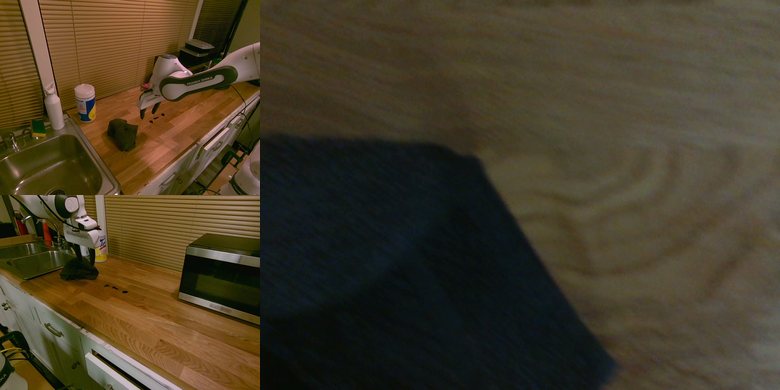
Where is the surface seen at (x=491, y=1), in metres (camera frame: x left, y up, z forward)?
(0.010, 0.071, 0.296)

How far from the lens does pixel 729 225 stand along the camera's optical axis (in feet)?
0.919

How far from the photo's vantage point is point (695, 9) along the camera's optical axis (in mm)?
296

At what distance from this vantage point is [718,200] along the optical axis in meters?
0.282

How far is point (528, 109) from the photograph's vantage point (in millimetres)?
288

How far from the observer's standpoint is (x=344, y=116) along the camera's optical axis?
11.27 inches

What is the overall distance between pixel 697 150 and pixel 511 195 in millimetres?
68

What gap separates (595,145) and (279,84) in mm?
117

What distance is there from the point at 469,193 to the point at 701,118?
0.087 metres

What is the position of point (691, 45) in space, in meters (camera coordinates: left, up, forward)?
(-0.062, 0.054, 0.293)

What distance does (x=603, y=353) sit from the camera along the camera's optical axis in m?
0.271

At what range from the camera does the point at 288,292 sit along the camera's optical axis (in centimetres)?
25.1

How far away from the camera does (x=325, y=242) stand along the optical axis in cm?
25.6

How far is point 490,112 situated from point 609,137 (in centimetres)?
4.4

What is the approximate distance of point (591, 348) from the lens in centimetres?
27.0

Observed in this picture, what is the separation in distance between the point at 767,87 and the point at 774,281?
0.227ft

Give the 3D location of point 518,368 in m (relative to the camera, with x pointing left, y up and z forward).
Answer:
(0.001, -0.058, 0.265)

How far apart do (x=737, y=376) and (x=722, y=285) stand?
30 mm
